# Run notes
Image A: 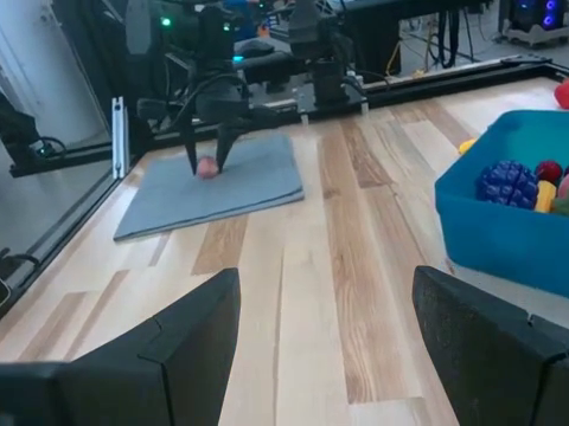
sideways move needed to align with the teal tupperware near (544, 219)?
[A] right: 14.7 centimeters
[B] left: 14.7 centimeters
[A] right: 14.7 centimeters

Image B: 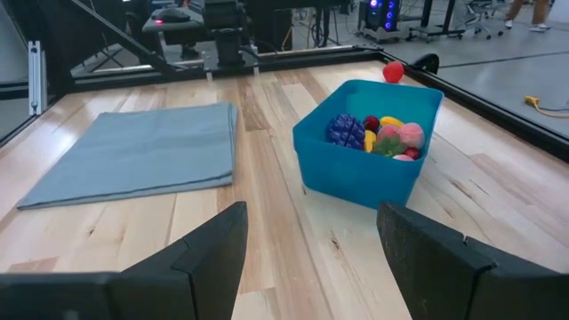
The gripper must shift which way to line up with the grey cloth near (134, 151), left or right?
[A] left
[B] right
[A] left

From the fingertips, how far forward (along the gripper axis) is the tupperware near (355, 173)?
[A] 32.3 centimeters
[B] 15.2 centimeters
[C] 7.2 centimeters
[B] 15.2 centimeters

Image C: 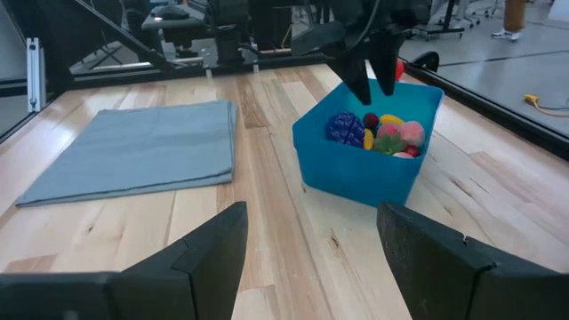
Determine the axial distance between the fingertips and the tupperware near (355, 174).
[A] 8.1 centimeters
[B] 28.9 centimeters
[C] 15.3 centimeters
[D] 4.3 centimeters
[C] 15.3 centimeters

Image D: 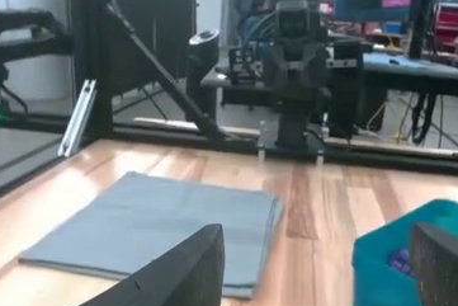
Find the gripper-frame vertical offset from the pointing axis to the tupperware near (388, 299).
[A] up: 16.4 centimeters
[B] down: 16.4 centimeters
[B] down: 16.4 centimeters

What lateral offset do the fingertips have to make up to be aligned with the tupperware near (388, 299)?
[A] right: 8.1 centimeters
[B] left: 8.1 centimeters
[A] right: 8.1 centimeters

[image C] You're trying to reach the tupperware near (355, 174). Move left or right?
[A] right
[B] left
[A] right

